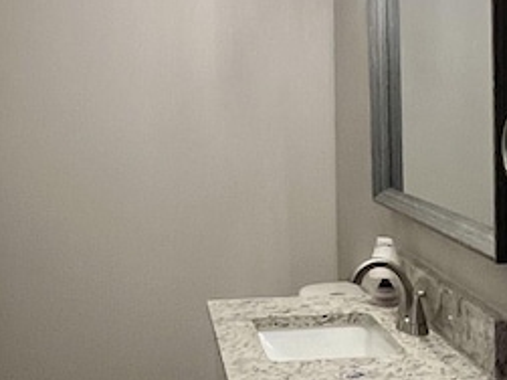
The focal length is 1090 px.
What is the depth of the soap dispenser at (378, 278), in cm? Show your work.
Edges: (380, 234), (380, 306)
True size ≈ 16.9 cm
Size in the image = 306 − 234 = 72 px
Distance = focal length × true size / size in the image = 1090 × 16.9 / 72 = 255.8 cm
